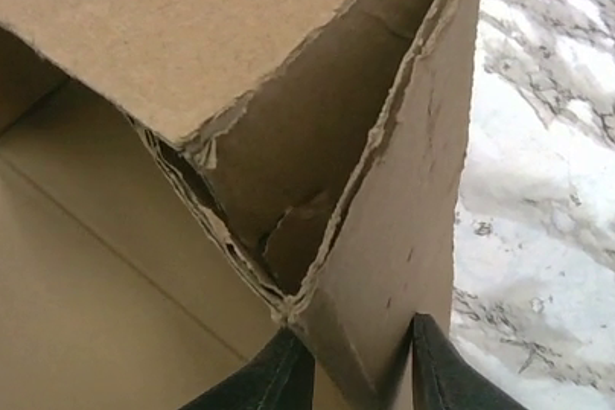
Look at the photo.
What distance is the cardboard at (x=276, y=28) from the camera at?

About 7.6 cm.

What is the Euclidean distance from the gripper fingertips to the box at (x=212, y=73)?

About 8.9 cm.

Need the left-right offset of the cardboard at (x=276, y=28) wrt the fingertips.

Left: 0.9 cm.

